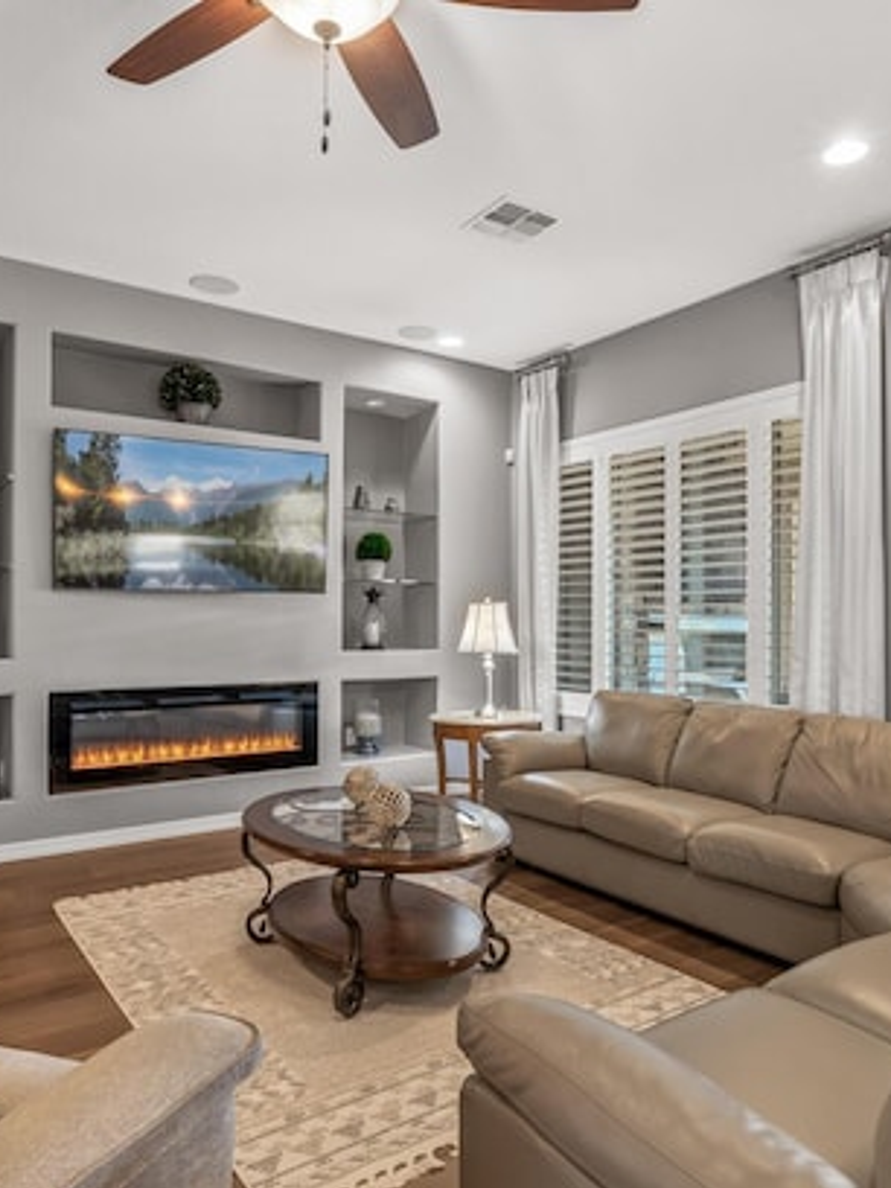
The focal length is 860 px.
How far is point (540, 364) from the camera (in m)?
5.691
